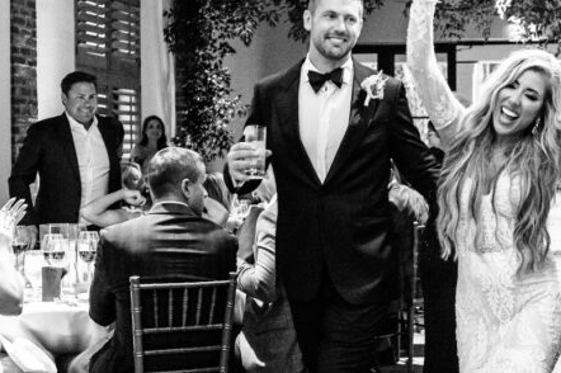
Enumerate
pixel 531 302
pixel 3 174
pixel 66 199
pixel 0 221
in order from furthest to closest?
pixel 3 174 → pixel 66 199 → pixel 0 221 → pixel 531 302

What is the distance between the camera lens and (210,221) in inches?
170

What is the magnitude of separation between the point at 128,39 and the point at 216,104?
4.70ft

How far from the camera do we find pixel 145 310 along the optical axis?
4.15 meters

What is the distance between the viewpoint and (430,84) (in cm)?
338

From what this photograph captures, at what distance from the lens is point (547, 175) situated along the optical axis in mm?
3297

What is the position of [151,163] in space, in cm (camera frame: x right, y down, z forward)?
(-46, -8, 430)

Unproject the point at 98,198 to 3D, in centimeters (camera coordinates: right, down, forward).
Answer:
(-109, 7, 725)

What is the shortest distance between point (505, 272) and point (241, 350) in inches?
60.7

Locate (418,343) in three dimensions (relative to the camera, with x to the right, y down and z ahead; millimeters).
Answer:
(990, 1130, 8386)

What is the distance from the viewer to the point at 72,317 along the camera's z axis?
4504mm

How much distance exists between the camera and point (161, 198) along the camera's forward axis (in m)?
4.26

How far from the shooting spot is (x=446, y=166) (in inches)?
136

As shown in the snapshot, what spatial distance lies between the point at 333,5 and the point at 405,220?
2889mm

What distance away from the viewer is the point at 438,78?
341 cm

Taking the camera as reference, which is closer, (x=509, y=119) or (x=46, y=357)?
(x=509, y=119)

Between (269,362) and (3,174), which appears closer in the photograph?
(269,362)

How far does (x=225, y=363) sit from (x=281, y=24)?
13.0 metres

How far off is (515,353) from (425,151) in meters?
0.78

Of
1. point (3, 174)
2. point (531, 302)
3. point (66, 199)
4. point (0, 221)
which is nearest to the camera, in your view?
point (531, 302)

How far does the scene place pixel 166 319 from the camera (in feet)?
13.8

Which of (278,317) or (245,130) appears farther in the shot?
(278,317)

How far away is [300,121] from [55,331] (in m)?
1.42
